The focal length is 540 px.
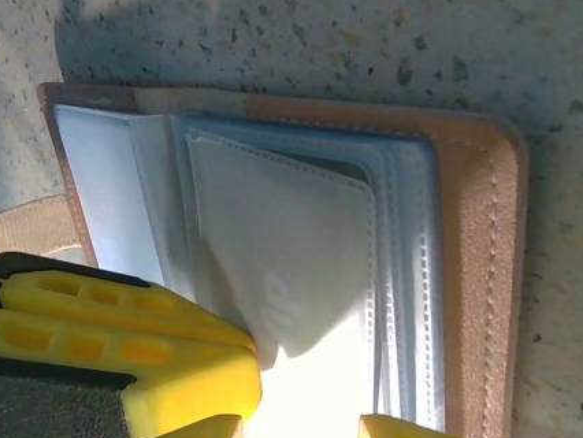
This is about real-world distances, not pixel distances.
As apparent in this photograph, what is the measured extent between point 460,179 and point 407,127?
0.012 m

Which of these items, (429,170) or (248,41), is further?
(248,41)

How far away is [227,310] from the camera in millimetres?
138

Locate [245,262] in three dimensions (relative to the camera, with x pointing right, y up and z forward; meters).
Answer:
(-0.011, -0.010, 0.126)

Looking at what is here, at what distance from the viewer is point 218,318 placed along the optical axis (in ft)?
0.454

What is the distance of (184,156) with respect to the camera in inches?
5.16

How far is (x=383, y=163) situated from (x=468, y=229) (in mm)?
17

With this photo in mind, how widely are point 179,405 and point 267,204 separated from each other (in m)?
0.044

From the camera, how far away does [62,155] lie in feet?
0.582

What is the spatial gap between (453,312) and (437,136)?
0.031m

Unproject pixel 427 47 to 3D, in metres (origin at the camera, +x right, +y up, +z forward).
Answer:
(0.021, 0.027, 0.084)

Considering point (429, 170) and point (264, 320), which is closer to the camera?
point (429, 170)

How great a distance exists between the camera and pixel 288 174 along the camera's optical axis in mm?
106

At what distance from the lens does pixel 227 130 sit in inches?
4.47

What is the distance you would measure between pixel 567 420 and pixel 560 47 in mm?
62

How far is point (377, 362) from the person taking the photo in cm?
10.7

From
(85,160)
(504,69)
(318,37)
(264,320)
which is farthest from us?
(85,160)

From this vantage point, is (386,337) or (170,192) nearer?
(386,337)

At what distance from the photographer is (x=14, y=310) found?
0.120 meters

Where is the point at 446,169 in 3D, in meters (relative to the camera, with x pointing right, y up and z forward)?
(0.024, 0.008, 0.083)

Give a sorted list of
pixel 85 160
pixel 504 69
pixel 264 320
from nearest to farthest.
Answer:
pixel 504 69, pixel 264 320, pixel 85 160

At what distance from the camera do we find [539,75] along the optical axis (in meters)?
0.074
